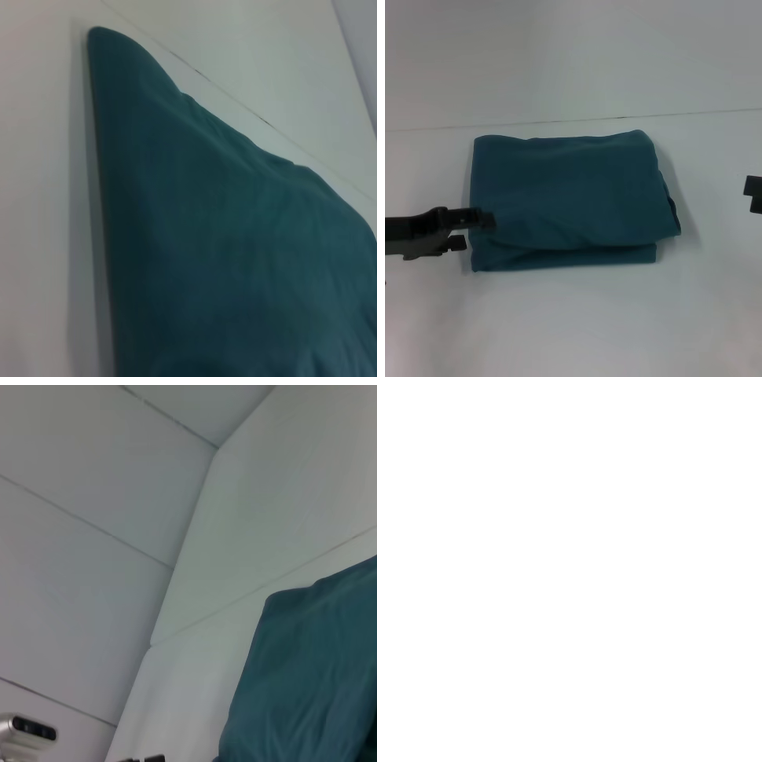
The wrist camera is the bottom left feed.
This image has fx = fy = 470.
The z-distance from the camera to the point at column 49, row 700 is 94.9 cm.
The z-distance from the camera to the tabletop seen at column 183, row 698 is 72.6 cm.
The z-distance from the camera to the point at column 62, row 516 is 104.2 cm.
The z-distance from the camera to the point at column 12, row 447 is 102.3 cm.
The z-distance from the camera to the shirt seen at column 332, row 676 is 43.9 cm.
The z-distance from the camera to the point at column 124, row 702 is 101.2 cm.
